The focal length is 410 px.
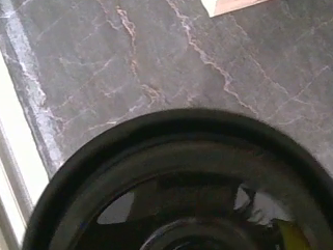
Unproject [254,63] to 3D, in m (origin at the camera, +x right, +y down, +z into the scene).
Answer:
(0.045, -0.031, 0.210)

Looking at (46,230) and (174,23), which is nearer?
(46,230)

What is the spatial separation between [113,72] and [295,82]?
0.09m

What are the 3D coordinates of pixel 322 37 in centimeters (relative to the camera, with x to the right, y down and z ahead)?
(8.0, -4.4, 20.7)

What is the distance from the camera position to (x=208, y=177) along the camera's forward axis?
0.10m

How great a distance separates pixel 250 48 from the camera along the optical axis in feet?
0.69

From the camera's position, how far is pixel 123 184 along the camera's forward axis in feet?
0.31

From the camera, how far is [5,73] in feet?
0.72

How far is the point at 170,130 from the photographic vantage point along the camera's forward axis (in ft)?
0.34

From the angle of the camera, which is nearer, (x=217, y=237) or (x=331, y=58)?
(x=217, y=237)

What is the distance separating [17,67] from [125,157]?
5.67 inches

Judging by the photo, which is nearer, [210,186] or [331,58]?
[210,186]

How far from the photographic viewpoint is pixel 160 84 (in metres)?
0.21

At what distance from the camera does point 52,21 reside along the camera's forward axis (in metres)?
0.22

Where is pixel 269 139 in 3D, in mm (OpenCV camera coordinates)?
(26, 4, 102)

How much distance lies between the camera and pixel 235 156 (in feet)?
0.31

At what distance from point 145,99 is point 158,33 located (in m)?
0.03

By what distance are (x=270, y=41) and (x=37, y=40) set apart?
0.393ft

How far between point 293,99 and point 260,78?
20 millimetres

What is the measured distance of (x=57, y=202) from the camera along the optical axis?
0.10 metres

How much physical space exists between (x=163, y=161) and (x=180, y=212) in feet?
0.04
